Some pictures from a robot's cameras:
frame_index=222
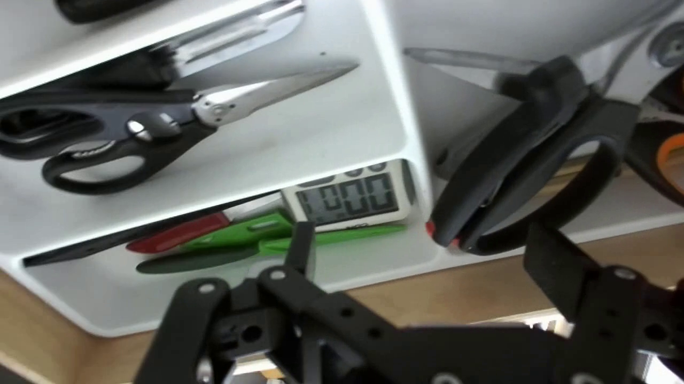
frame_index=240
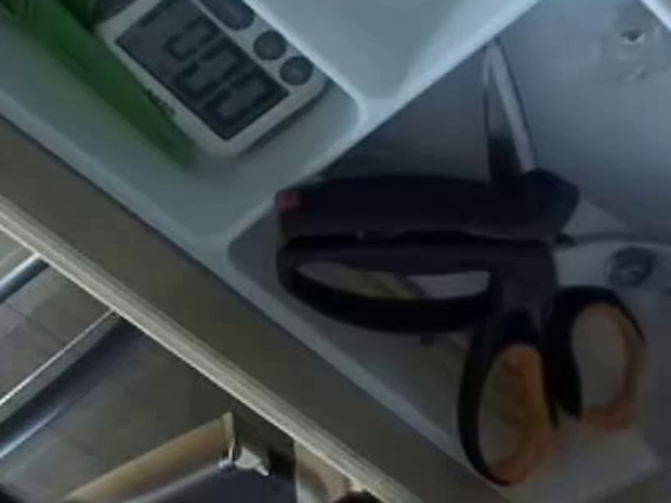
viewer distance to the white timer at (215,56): 18.2 inches.
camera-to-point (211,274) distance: 19.3 inches.
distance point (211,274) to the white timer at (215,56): 3.5 inches.
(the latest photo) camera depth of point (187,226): 18.9 inches.
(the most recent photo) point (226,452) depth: 23.3 inches.
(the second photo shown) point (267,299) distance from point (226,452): 4.8 inches.
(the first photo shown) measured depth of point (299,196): 10.2 inches.
